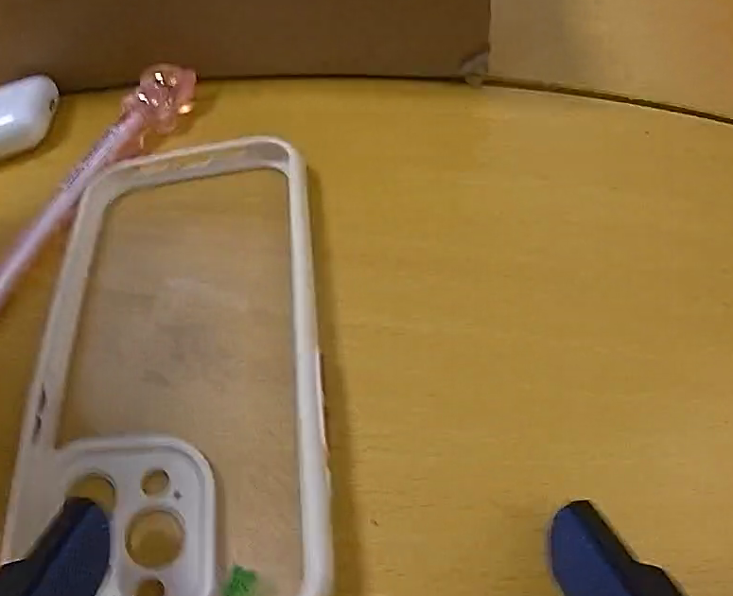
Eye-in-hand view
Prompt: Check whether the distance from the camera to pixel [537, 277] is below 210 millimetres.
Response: Yes.

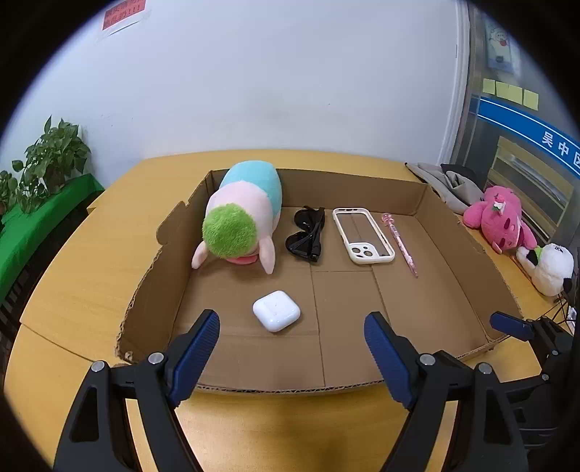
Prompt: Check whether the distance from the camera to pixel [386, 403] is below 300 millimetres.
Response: Yes.

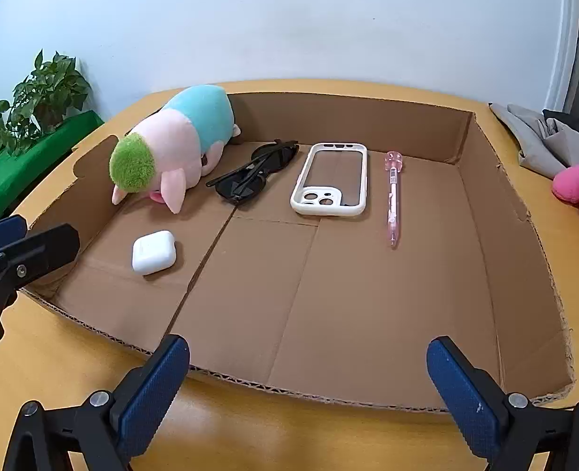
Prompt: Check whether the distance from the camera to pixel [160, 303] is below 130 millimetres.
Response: No.

